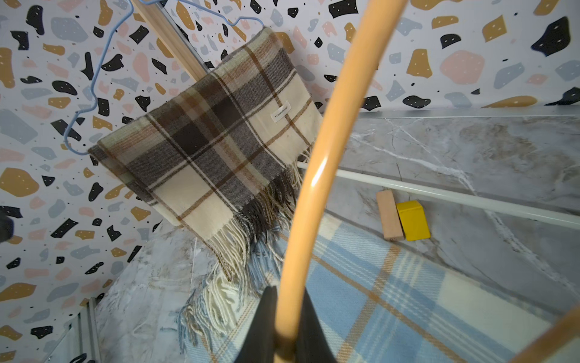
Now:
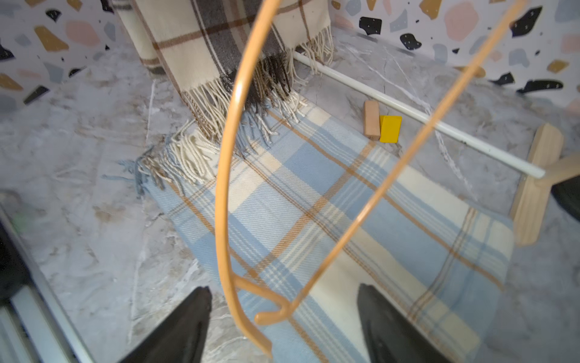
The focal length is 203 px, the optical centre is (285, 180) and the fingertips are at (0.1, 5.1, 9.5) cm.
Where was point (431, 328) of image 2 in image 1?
out of view
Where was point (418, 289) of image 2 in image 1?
out of view
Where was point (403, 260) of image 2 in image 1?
out of view
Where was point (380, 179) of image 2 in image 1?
[414, 307]
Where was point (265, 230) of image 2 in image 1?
out of view
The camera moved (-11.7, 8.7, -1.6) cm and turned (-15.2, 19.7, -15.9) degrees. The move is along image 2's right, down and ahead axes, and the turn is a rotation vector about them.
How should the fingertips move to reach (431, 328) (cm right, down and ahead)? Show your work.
Same point in image 1: out of view, so can't triangulate
Depth ~ 22.7 cm
Right of the camera ~ 16.2 cm
Down from the camera ~ 15.4 cm
From the fingertips = (right, down, depth) - fingertips = (16.2, 15.4, 22.7) - (0.1, 5.1, 9.5) = (16.1, 10.3, 13.2) cm
Between the fingers? no
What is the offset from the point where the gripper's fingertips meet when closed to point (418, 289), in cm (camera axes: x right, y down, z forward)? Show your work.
Same point in image 1: out of view, so can't triangulate
Depth ~ 24.2 cm
Right of the camera ~ 15.8 cm
Down from the camera ~ 12.1 cm
From the fingertips = (right, down, depth) - fingertips = (15.8, 12.1, 24.2) - (0.1, 5.1, 9.5) = (15.7, 7.0, 14.7) cm
Between the fingers? no
